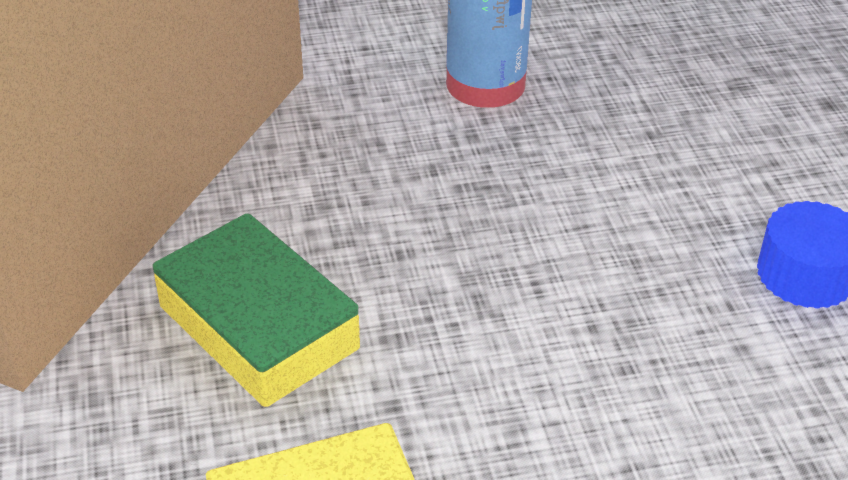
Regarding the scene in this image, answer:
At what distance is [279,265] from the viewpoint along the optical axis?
2.178 feet

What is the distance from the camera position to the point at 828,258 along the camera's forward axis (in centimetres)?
67.4

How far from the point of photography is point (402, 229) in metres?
0.734

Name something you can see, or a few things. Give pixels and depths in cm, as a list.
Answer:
- cap [806,254]: 67.6 cm

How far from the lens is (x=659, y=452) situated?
24.28 inches

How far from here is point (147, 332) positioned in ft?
2.206

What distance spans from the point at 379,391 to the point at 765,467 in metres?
0.193

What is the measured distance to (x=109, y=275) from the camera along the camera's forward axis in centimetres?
68.7

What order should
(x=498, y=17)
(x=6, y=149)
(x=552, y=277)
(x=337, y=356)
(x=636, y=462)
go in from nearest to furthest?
(x=6, y=149), (x=636, y=462), (x=337, y=356), (x=552, y=277), (x=498, y=17)

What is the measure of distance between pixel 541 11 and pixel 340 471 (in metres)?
0.446

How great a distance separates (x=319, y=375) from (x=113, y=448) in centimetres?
10.8

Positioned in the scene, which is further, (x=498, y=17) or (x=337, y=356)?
(x=498, y=17)

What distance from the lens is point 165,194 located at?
0.718m

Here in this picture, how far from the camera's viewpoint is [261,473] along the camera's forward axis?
56.9 cm

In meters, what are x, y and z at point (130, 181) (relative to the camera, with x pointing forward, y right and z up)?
(0.679, -0.157, 0.031)

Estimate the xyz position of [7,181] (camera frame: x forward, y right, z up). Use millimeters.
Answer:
(580, -191, 27)

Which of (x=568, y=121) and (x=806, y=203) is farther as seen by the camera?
(x=568, y=121)

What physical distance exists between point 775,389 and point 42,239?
0.375 meters
